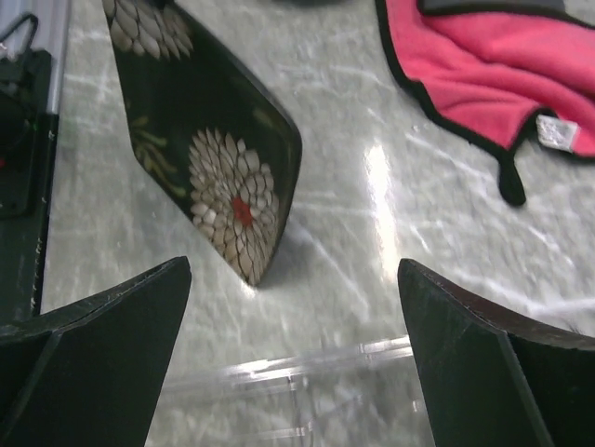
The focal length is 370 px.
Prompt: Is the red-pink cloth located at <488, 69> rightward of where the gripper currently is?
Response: Yep

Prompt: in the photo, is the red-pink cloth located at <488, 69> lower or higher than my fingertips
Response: Higher

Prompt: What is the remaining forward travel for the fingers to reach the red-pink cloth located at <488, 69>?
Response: Approx. 23 centimeters

